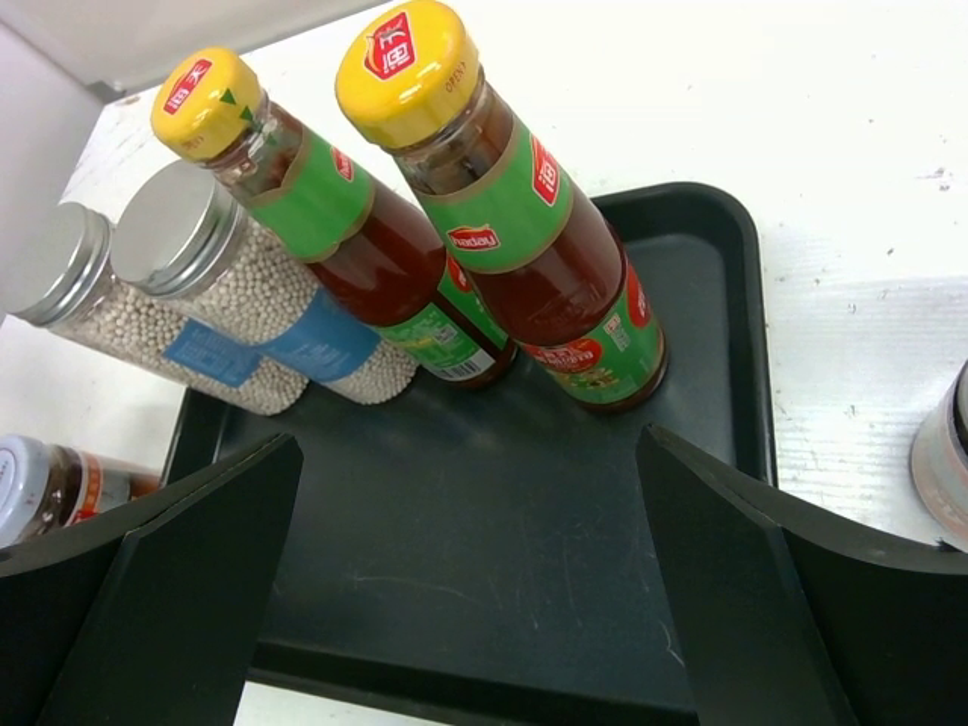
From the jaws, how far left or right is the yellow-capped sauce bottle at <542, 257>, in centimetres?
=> right: 2.1
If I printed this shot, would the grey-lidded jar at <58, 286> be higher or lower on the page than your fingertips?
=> higher
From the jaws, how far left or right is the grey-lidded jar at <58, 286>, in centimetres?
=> left: 17.5
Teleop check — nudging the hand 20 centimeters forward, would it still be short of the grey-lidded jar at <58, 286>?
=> no
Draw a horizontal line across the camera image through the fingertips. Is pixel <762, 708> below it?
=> yes
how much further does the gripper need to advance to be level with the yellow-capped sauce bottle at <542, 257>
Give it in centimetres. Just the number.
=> 5.5
